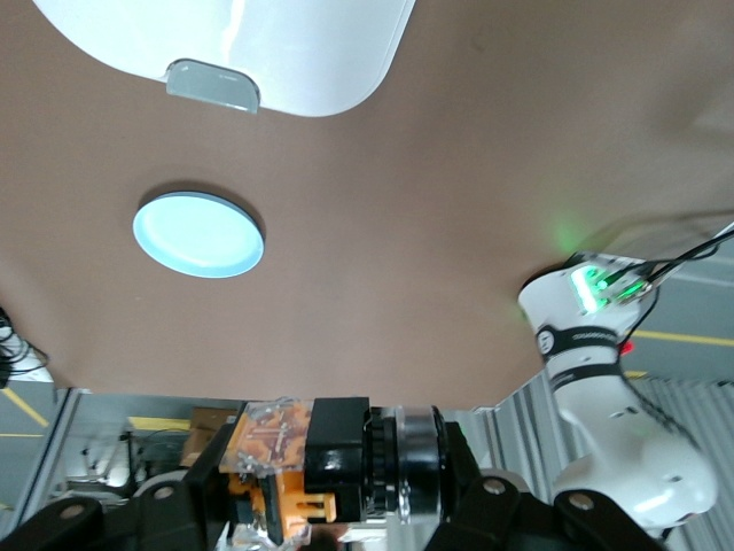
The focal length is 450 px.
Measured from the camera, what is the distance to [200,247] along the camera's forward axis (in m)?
0.697

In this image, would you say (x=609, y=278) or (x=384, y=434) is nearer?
(x=384, y=434)

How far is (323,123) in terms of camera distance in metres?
0.521

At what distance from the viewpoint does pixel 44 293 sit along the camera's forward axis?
792mm

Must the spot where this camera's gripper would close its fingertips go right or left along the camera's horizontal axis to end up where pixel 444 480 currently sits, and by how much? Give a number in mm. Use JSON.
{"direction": "right", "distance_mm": 32}

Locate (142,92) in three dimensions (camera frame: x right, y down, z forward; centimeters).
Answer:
(-24.8, -20.3, 48.2)

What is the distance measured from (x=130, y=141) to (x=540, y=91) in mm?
487

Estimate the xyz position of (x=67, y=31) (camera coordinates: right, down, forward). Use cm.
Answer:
(-20.3, -16.5, 29.6)

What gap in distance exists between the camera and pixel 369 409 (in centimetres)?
15.1

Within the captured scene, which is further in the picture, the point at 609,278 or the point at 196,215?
the point at 609,278

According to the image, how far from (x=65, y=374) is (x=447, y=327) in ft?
3.019

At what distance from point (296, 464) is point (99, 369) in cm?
113.3

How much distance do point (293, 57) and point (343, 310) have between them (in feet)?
1.934

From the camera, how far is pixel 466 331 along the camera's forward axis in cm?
94.4

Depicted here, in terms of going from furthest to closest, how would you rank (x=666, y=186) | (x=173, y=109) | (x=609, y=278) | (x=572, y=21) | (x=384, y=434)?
1. (x=609, y=278)
2. (x=666, y=186)
3. (x=173, y=109)
4. (x=572, y=21)
5. (x=384, y=434)

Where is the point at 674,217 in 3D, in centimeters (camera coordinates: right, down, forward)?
(46.6, -9.1, 67.0)

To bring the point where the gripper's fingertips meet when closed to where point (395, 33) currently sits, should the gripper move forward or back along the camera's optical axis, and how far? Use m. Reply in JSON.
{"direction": "forward", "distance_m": 0.145}

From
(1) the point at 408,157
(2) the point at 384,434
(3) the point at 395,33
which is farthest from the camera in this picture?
(1) the point at 408,157

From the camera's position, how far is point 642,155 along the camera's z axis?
1.875 feet

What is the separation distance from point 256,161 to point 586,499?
54.0 centimetres

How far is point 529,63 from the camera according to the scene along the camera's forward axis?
0.470 m

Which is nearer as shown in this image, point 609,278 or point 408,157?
point 408,157

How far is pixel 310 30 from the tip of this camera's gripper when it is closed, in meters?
0.268

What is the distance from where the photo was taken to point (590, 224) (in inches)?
26.70

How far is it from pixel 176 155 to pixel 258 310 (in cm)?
37.2

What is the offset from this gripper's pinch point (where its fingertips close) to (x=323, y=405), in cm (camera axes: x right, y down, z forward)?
(-0.4, -1.8, -1.9)

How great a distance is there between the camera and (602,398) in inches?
24.73
